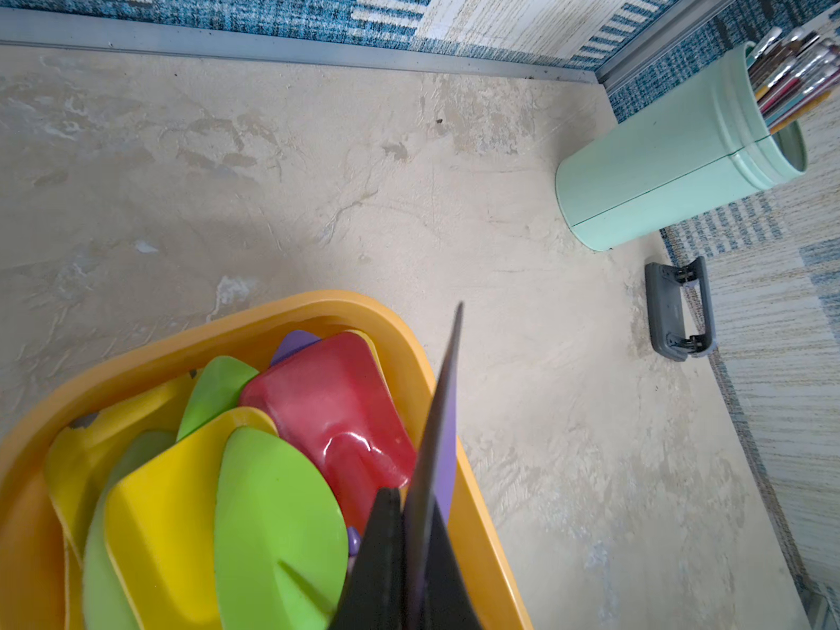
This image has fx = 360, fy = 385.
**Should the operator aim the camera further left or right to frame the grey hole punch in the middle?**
right

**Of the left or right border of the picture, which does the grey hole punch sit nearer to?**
right

